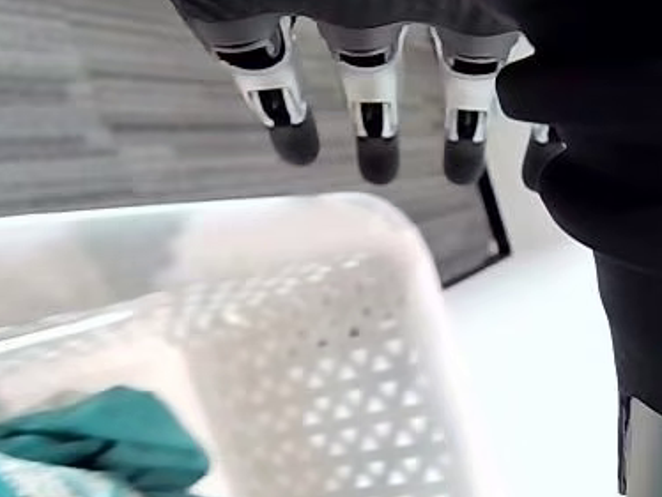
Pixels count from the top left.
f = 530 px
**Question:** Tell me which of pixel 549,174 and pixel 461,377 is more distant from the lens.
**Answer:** pixel 461,377

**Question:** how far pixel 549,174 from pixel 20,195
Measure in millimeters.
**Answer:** 685

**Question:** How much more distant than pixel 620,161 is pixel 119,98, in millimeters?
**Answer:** 705

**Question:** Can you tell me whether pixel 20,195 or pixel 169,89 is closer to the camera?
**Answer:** pixel 20,195

